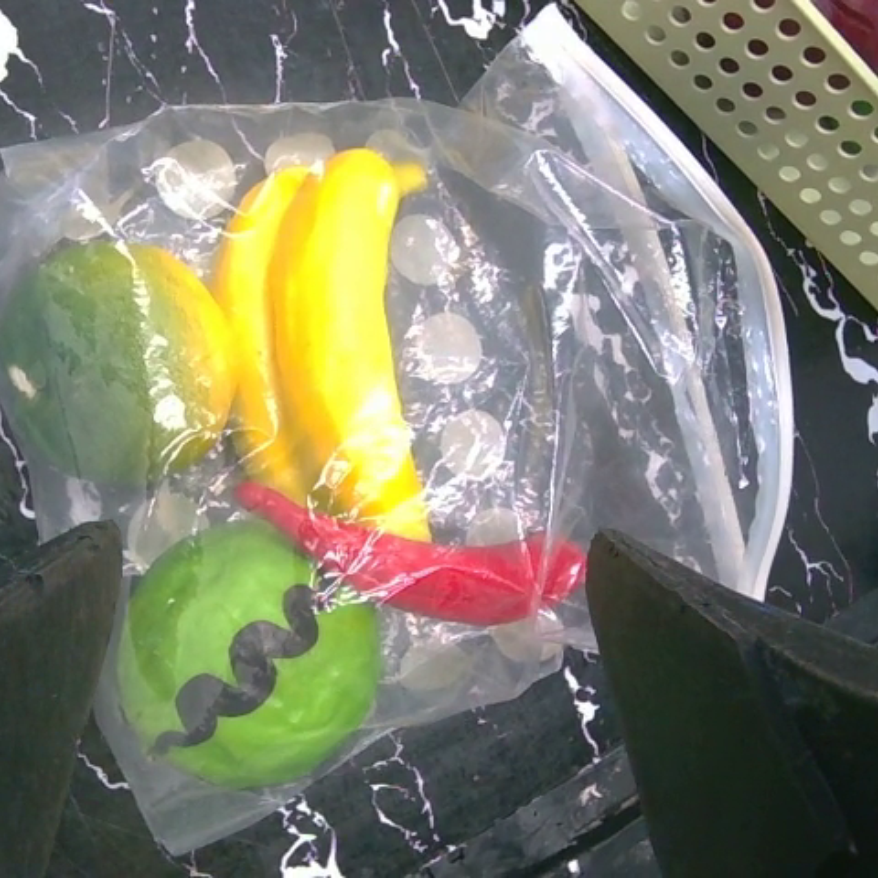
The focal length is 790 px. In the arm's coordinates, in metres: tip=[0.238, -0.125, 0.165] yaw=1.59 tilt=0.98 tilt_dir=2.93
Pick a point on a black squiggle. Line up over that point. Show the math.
Black squiggle: pixel (213, 699)
Spot straight below the gripper: (248, 524)
Gap right in the image: about -0.013 m
Gap up in the image: about -0.046 m
Image right, in the arm's axes = (cos(yaw), sin(yaw)) = (cos(1.59), sin(1.59)) = (-0.019, 1.000)
Image up, in the arm's axes = (-sin(yaw), cos(yaw)) = (-1.000, -0.019)
Move = gap right * image right + gap up * image up = -0.013 * (-0.019, 1.000) + (-0.046) * (-1.000, -0.019) = (0.046, -0.012) m
Goal = tip + move = (0.238, -0.125) + (0.046, -0.012) = (0.284, -0.137) m
Distance to move = sqrt(0.046^2 + (-0.012)^2) = 0.048 m
Lined up already (within 0.02 m)? 0.048 >= 0.02, so no
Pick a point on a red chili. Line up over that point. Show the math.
Red chili: pixel (460, 584)
Spot straight below the gripper: (248, 524)
Gap right in the image: about 0.063 m
Gap up in the image: about -0.017 m
Image right, in the arm's axes = (cos(yaw), sin(yaw)) = (cos(1.59), sin(1.59)) = (-0.019, 1.000)
Image up, in the arm's axes = (-sin(yaw), cos(yaw)) = (-1.000, -0.019)
Move = gap right * image right + gap up * image up = 0.063 * (-0.019, 1.000) + (-0.017) * (-1.000, -0.019) = (0.016, 0.063) m
Goal = tip + move = (0.238, -0.125) + (0.016, 0.063) = (0.254, -0.062) m
Distance to move = sqrt(0.016^2 + 0.063^2) = 0.065 m
Lined up already (within 0.02 m)? 0.065 >= 0.02, so no
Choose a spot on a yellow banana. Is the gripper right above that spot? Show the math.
Yellow banana: pixel (335, 227)
Spot straight below the gripper: (248, 524)
Gap right in the image: about 0.024 m
Gap up in the image: about 0.092 m
Image right, in the arm's axes = (cos(yaw), sin(yaw)) = (cos(1.59), sin(1.59)) = (-0.019, 1.000)
Image up, in the arm's axes = (-sin(yaw), cos(yaw)) = (-1.000, -0.019)
Move = gap right * image right + gap up * image up = 0.024 * (-0.019, 1.000) + 0.092 * (-1.000, -0.019) = (-0.092, 0.022) m
Goal = tip + move = (0.238, -0.125) + (-0.092, 0.022) = (0.146, -0.103) m
Distance to move = sqrt((-0.092)^2 + 0.022^2) = 0.095 m
Lined up (within 0.02 m)? 0.095 >= 0.02, so no
